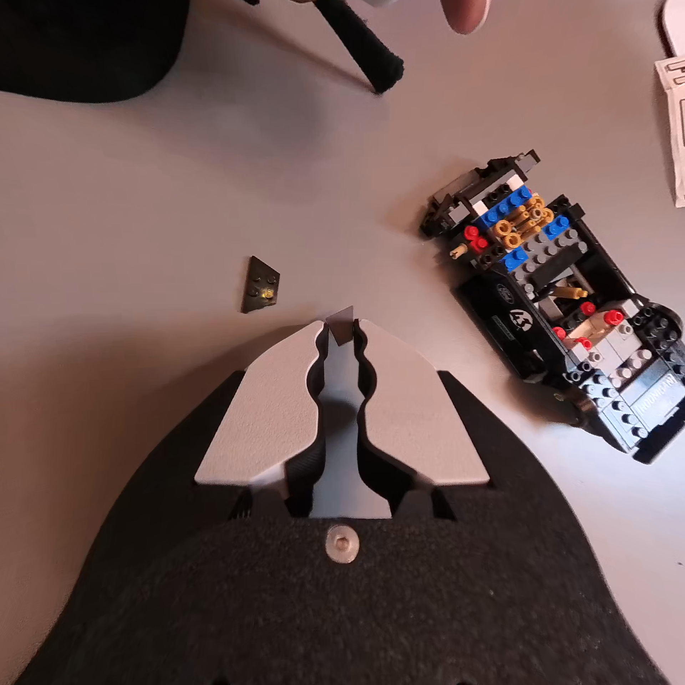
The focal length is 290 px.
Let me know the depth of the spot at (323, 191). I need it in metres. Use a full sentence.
From the lens, the spot at (323, 191) is about 0.163 metres away.
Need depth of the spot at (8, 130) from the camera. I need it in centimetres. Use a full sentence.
In camera coordinates, the spot at (8, 130) has a depth of 14.5 centimetres.
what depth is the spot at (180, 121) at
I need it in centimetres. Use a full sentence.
Looking through the camera, the spot at (180, 121) is about 15.7 centimetres away.
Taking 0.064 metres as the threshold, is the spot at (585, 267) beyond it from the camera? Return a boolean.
true
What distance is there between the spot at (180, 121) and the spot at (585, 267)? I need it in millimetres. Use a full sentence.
The distance separating the spot at (180, 121) and the spot at (585, 267) is roughly 237 millimetres.
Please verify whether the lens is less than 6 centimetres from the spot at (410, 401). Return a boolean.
false
